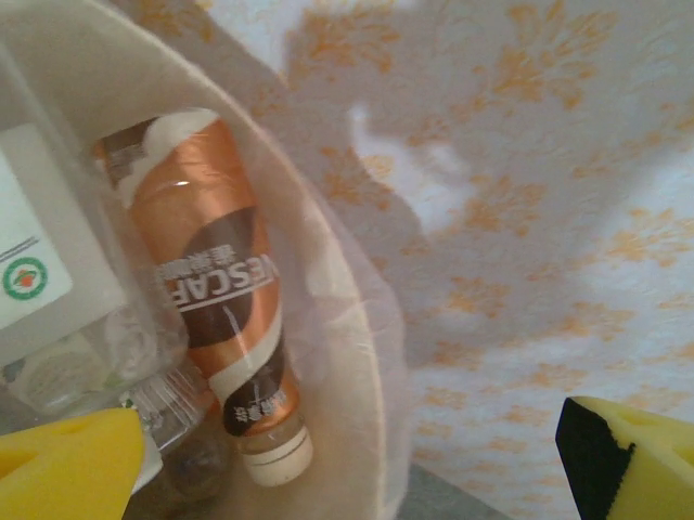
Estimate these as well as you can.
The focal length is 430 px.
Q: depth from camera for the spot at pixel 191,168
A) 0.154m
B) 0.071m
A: A
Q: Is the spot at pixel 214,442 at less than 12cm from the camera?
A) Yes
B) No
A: B
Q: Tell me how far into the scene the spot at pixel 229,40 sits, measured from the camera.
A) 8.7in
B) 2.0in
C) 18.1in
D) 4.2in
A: A
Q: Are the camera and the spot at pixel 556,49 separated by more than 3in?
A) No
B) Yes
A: B
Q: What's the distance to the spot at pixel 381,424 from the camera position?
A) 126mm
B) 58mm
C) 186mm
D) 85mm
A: C
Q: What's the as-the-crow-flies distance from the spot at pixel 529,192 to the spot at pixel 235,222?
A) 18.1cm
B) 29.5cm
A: A
